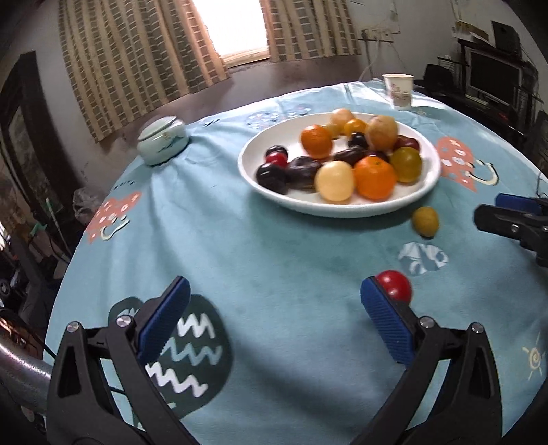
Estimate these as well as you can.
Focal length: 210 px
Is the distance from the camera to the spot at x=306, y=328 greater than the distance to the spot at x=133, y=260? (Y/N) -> N
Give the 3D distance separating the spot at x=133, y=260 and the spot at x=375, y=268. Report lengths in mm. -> about 265 millimeters
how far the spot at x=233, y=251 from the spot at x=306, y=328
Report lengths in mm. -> about 102 millimeters
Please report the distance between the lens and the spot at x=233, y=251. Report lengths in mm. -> about 199 millimeters
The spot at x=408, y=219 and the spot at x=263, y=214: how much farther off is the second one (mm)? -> about 51 millimeters
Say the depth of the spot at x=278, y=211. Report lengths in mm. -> about 223 millimeters
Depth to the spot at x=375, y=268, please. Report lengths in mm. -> about 152 millimeters
